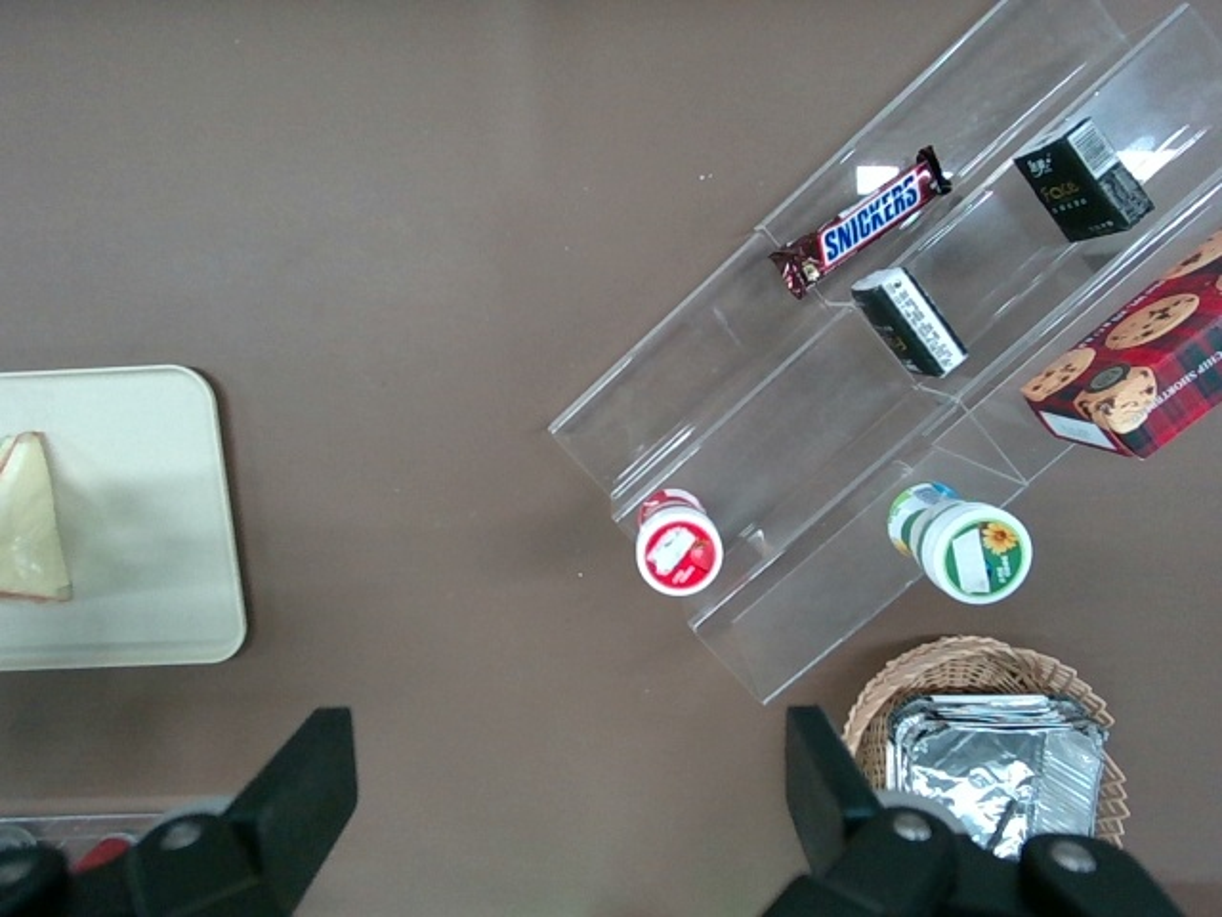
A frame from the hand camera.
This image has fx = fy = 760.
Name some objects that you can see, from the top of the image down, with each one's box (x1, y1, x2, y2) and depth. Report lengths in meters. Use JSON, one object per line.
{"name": "clear plastic tray", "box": [552, 4, 1222, 701], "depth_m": 0.624}
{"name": "chocolate candy bar", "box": [769, 147, 951, 298], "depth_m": 0.508}
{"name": "chocolate candy bar", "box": [852, 267, 966, 376], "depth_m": 0.429}
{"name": "white plastic bottle", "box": [888, 483, 1033, 604], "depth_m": 0.376}
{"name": "red white container", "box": [636, 489, 724, 596], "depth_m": 0.437}
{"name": "round wicker basket", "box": [844, 636, 1128, 846], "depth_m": 0.636}

